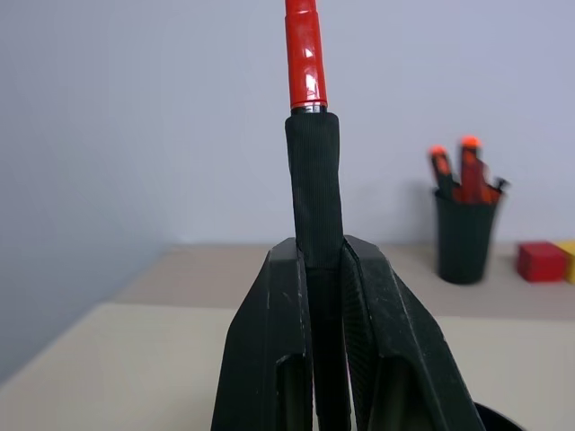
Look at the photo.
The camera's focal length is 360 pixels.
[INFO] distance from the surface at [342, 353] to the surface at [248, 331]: 4 cm
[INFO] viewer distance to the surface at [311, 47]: 10 cm
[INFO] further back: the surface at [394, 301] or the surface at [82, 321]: the surface at [82, 321]
